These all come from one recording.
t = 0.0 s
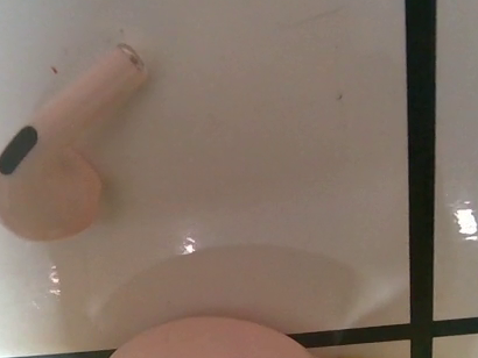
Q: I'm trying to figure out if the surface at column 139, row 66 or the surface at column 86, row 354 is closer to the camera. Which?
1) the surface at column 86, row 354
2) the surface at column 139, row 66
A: 2) the surface at column 139, row 66
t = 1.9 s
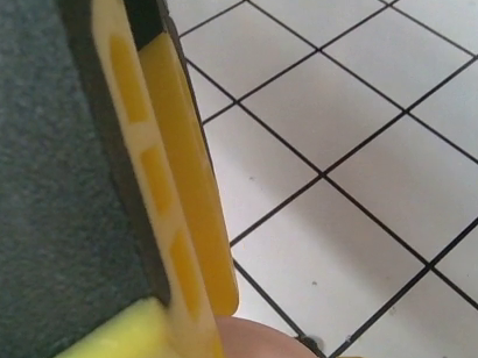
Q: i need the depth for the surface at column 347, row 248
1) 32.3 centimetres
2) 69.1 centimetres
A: 1) 32.3 centimetres
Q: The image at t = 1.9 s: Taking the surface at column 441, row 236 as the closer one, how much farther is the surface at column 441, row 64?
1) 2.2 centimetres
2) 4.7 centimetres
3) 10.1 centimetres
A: 3) 10.1 centimetres
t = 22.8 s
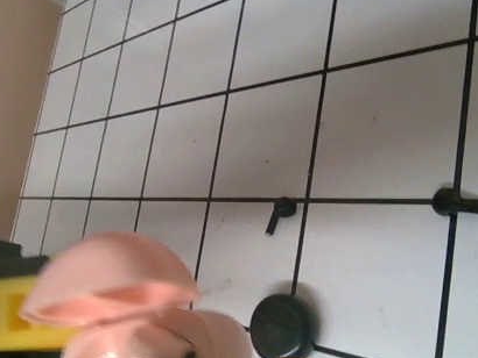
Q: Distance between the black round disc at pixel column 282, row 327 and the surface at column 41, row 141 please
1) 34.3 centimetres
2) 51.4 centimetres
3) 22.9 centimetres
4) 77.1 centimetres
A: 2) 51.4 centimetres
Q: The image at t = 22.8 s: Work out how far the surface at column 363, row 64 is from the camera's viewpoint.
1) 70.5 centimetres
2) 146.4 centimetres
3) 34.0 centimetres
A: 3) 34.0 centimetres
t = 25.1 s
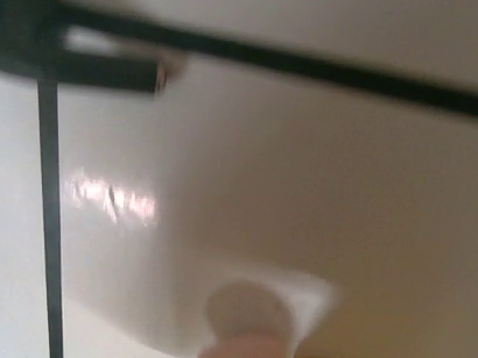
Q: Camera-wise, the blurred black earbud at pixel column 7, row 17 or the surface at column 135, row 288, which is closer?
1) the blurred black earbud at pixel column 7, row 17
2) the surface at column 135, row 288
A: 1) the blurred black earbud at pixel column 7, row 17
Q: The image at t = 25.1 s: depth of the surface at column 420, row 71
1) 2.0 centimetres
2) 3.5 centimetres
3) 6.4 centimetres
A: 3) 6.4 centimetres
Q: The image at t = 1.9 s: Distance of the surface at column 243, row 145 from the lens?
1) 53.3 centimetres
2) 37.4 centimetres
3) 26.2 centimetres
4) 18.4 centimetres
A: 2) 37.4 centimetres
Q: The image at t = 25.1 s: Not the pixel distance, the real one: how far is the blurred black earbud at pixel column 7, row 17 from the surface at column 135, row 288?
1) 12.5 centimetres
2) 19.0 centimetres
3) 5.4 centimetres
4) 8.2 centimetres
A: 3) 5.4 centimetres
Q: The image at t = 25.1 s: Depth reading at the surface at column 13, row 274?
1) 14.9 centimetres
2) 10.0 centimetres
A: 2) 10.0 centimetres
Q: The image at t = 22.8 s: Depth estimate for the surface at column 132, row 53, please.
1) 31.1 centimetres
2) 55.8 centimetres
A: 2) 55.8 centimetres
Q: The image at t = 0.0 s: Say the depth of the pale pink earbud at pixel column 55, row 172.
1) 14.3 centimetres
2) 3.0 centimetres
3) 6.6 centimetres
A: 3) 6.6 centimetres
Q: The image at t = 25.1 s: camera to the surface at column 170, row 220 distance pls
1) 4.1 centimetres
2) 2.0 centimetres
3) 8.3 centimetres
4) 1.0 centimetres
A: 3) 8.3 centimetres
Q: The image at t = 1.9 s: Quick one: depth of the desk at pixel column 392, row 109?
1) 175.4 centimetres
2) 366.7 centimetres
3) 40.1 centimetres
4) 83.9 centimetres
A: 3) 40.1 centimetres
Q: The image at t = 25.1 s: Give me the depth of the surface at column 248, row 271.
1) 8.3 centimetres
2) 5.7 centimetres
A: 1) 8.3 centimetres
